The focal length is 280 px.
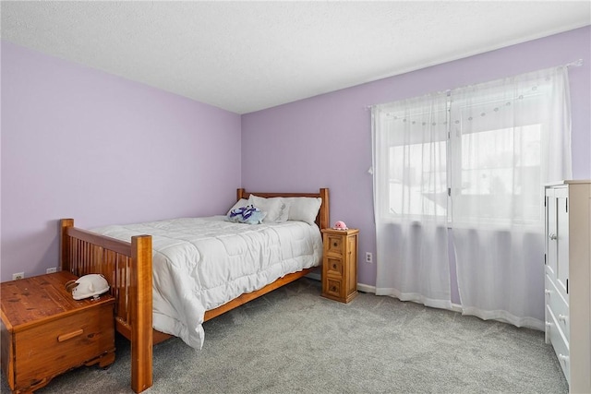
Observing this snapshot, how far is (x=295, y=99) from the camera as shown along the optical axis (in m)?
3.72

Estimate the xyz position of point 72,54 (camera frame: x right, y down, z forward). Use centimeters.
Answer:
(-200, -127, 253)

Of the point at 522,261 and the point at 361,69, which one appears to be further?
the point at 361,69

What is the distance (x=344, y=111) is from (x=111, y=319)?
293 cm

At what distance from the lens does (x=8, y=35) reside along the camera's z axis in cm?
221

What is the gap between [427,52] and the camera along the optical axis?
2488 mm

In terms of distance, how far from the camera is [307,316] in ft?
8.30

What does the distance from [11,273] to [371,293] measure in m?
3.31

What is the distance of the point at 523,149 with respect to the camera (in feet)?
7.42

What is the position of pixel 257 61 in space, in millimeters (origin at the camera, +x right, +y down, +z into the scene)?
(-360, -1275, 2652)

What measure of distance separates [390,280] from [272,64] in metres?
2.50

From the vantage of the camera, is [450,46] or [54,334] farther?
[450,46]

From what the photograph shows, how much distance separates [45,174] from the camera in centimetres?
250

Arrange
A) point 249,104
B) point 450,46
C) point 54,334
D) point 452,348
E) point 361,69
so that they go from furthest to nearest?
point 249,104
point 361,69
point 450,46
point 452,348
point 54,334

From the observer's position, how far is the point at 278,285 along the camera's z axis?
9.00ft

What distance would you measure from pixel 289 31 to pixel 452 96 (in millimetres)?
1578

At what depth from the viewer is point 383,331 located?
2.24m

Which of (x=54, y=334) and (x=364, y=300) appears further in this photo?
(x=364, y=300)

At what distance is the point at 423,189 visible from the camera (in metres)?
2.75

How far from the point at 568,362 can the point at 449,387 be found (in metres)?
0.61

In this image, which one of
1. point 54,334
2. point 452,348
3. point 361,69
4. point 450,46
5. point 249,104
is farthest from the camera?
point 249,104

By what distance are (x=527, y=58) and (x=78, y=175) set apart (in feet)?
13.4

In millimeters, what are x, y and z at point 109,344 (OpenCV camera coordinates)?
(-1171, 930, 1776)
